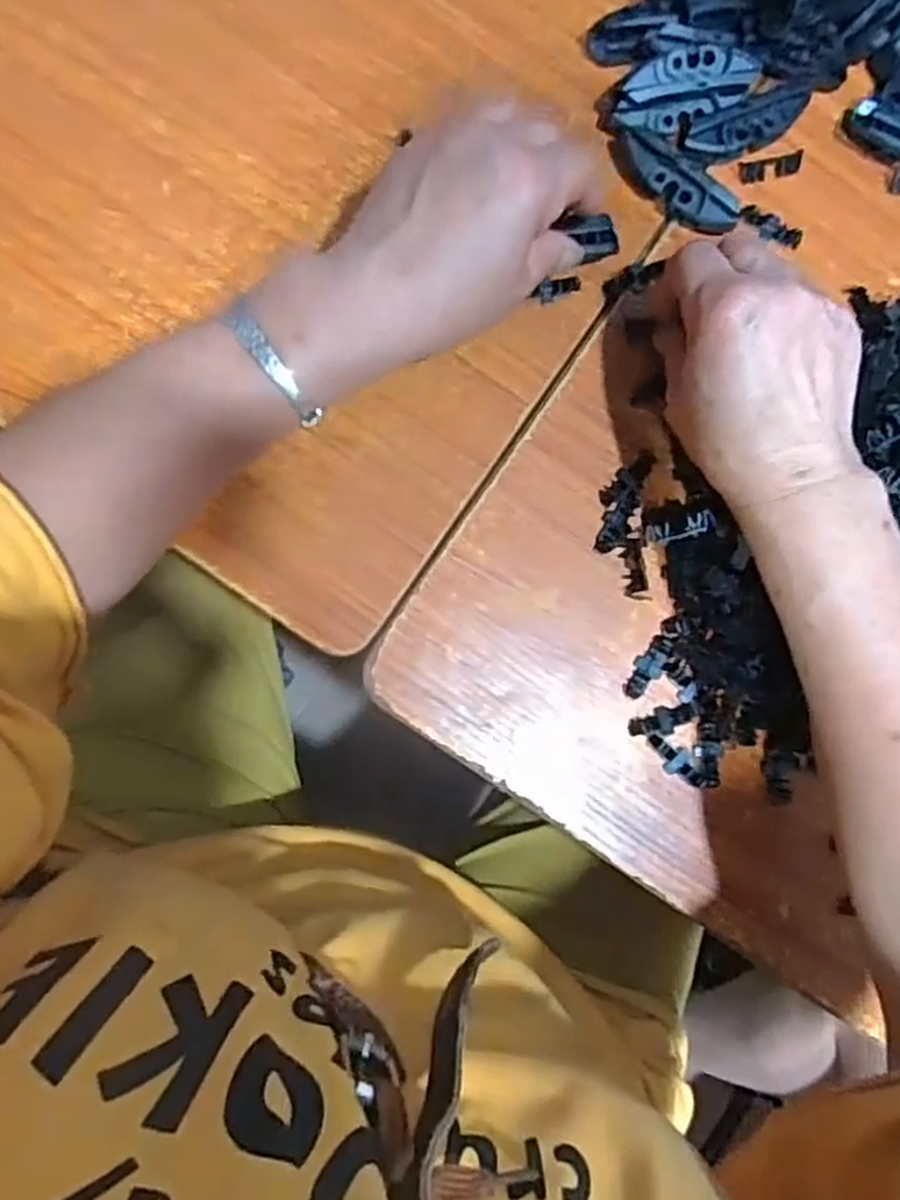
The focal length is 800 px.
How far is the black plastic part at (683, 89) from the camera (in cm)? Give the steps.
Opposite edges: (605, 128), (753, 58)
Real span ≈ 8.1 cm
Span in the image = √((753 − 605)² + (128 − 58)²) = 164 px
Distance = focal length × real span / span in the image = 800 × 8.1 / 164 = 39.5 cm
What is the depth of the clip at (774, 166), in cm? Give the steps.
Opposite edges: (737, 175), (803, 160)
Real span ≈ 3.6 cm
Span in the image = √((803 − 737)² + (175 − 160)²) = 68 px
Distance = focal length × real span / span in the image = 800 × 3.6 / 68 = 42.4 cm
